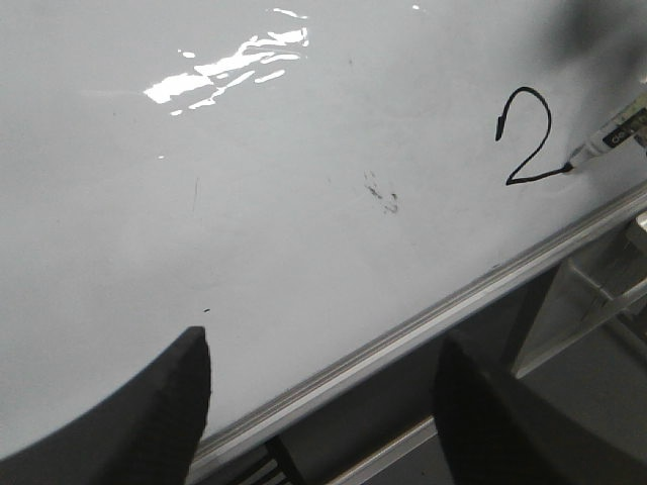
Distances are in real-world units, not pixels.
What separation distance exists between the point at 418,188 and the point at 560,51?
4.77 inches

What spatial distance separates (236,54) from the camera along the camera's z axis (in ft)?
0.777

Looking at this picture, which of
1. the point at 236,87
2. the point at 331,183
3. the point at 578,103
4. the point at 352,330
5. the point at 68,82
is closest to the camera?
the point at 68,82

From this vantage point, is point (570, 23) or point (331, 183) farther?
point (570, 23)

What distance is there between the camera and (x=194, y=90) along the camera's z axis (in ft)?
0.766

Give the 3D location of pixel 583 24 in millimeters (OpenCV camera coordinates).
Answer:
(156, -119, 303)

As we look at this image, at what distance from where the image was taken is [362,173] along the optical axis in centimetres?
27.5

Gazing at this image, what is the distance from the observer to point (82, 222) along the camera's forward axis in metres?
0.228

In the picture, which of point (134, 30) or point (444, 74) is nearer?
point (134, 30)

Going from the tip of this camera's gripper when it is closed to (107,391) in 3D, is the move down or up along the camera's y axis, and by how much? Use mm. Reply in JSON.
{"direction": "down", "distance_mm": 51}

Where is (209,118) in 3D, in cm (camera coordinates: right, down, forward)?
(-5.5, -5.0, 23.9)

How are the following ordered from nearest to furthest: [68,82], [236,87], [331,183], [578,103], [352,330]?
[68,82]
[236,87]
[331,183]
[352,330]
[578,103]

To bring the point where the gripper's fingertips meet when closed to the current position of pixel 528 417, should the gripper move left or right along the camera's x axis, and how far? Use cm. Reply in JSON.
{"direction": "right", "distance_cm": 3.2}

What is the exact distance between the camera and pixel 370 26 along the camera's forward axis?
258 millimetres

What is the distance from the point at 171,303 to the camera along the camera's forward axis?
25.1cm

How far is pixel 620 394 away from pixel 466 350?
3.969 feet

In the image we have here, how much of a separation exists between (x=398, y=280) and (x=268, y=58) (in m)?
0.147

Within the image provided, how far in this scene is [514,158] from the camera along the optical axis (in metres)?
0.309

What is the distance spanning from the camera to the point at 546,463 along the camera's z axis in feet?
0.219

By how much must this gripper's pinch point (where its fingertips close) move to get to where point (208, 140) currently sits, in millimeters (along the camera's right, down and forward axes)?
(-55, -72, 124)

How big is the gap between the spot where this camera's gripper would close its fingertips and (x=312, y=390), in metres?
0.187

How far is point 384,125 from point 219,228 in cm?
10.5

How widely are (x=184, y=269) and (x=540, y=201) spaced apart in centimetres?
22.5

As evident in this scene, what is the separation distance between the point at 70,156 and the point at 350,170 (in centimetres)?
13.6

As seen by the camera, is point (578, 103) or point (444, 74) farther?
point (578, 103)

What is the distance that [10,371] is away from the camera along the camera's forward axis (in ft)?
0.756

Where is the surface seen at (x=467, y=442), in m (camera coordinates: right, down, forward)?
(0.027, 0.041, 0.094)
